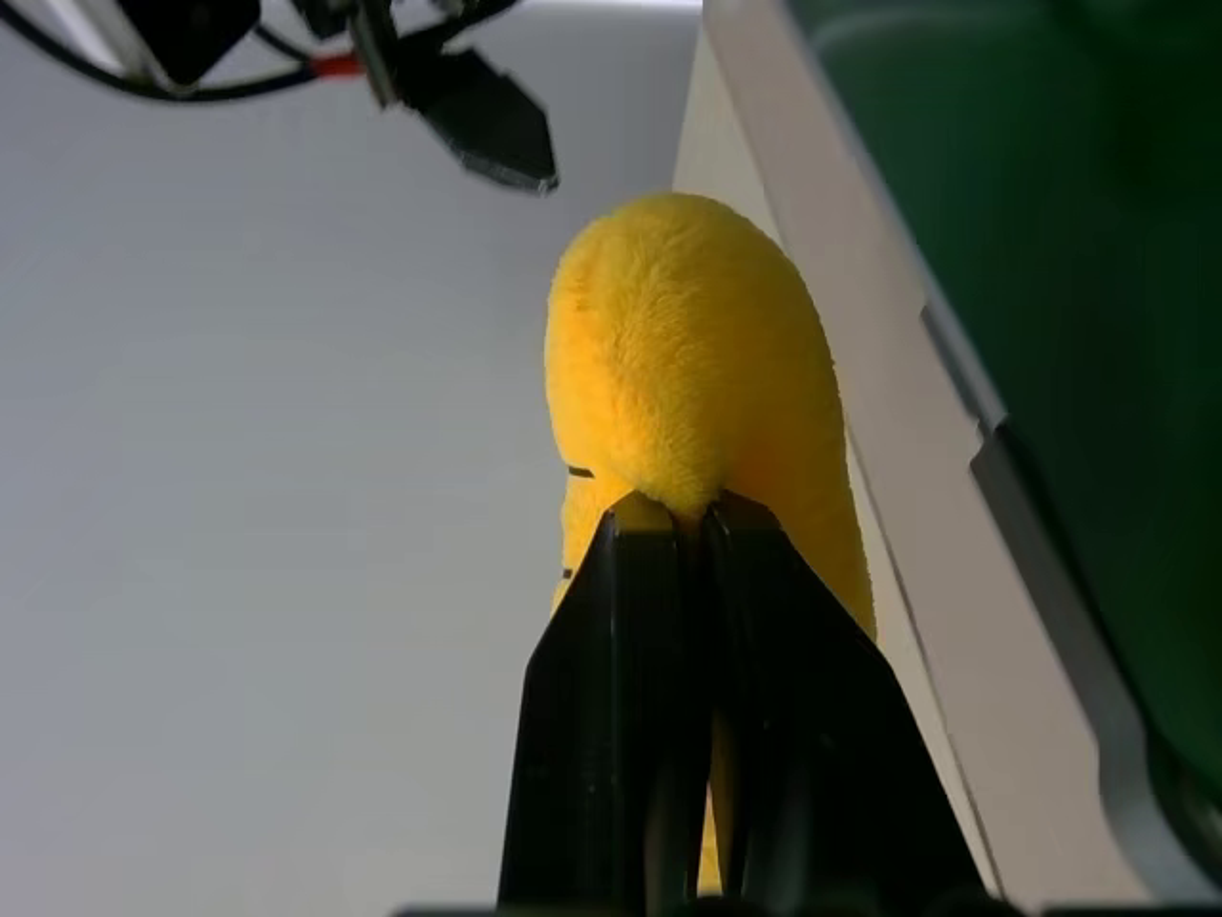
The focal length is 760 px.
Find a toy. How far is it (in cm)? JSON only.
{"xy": [688, 383], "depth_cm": 8.9}
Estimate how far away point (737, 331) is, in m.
0.092
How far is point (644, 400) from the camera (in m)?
0.090
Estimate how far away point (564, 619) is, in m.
0.070
